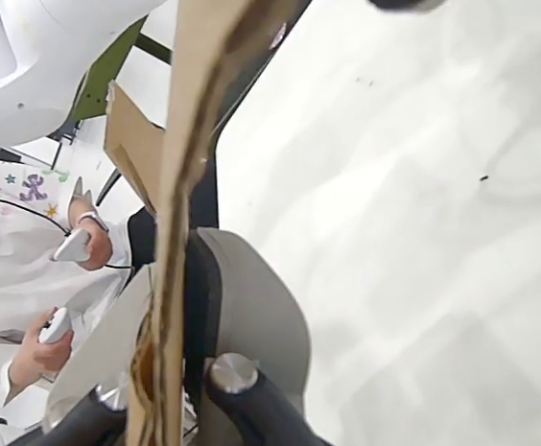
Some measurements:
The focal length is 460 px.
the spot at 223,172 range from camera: 634 mm.
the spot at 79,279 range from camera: 844 mm.
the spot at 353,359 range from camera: 323 mm.
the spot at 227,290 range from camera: 96 mm.
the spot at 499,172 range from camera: 282 mm.
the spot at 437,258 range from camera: 296 mm.
